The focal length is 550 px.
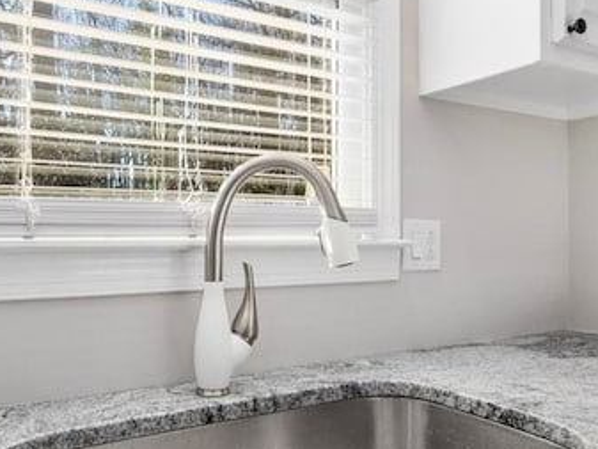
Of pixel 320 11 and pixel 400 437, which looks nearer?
pixel 400 437

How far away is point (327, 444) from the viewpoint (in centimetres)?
95

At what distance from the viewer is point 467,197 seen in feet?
4.66

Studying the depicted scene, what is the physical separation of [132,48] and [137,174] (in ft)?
0.73

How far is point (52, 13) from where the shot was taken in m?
0.90

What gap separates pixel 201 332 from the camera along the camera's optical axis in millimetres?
860

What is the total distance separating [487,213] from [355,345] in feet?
1.69

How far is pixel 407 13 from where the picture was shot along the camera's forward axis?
52.3 inches

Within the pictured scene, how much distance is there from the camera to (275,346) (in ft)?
3.53

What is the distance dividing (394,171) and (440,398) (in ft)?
1.71

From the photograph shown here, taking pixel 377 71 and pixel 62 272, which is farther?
pixel 377 71

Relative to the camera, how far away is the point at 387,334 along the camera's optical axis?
1.25 metres

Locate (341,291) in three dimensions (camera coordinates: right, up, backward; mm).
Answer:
(86, -145, -1178)

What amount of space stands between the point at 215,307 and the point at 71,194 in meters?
0.32

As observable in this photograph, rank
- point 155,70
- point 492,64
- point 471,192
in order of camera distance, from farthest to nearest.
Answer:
1. point 471,192
2. point 492,64
3. point 155,70

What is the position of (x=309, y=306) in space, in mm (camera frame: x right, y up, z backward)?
(18, -168, -1126)

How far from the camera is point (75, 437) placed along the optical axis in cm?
71

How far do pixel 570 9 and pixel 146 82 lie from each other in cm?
79

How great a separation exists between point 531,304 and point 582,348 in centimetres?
21

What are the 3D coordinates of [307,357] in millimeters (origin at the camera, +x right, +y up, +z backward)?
(15, -273, -1121)

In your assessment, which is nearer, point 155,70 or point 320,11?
point 155,70

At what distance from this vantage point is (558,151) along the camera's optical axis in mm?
1640

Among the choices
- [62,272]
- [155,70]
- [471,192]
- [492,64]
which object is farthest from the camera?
[471,192]
